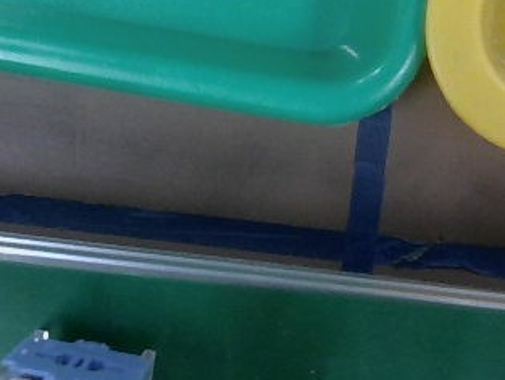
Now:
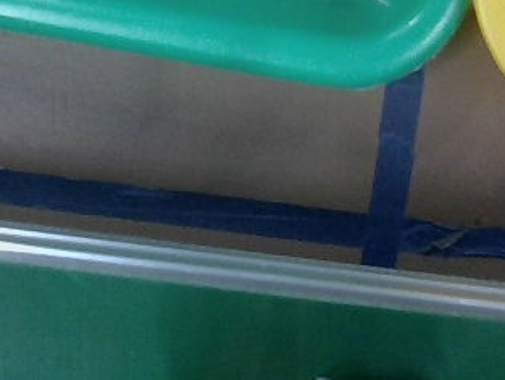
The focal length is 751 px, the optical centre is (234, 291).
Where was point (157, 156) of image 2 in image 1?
[163, 183]
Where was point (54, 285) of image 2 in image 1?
[82, 282]
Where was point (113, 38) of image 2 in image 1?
[128, 83]
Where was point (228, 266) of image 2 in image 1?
[225, 266]
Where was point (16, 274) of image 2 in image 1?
[51, 273]
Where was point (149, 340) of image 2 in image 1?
[160, 328]
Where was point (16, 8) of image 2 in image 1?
[47, 59]
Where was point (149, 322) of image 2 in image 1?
[160, 313]
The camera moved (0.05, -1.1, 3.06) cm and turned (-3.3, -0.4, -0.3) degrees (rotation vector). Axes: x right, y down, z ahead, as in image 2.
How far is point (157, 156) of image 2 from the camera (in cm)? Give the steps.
In image 1: (163, 183)
Lens distortion: small
With the camera's turn undone = (163, 183) rotated by (3.3, 0.4, 0.3) degrees = (168, 138)
Disparity in y = 138 - 156 = -18 px
Pixels from centre = 138 - 291 = -153 px
Depth = (focal length * move down - pixels from centre * move ahead) / disparity = (751 * (-1.1) - (-153) * 3.06) / (-18) = (-826.1 - (-468.18)) / (-18) = -357.92 / (-18) = 19.9 cm
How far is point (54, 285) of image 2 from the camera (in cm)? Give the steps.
In image 1: (82, 282)
Lens distortion: small
With the camera's turn undone = (82, 282) rotated by (3.3, 0.4, 0.3) degrees = (87, 238)
Disparity in y = 238 - 285 = -47 px
Pixels from centre = 238 - 291 = -53 px
Depth = (focal length * move down - pixels from centre * move ahead) / disparity = (751 * (-1.1) - (-53) * 3.06) / (-47) = (-826.1 - (-162.18)) / (-47) = -663.92 / (-47) = 14.1 cm
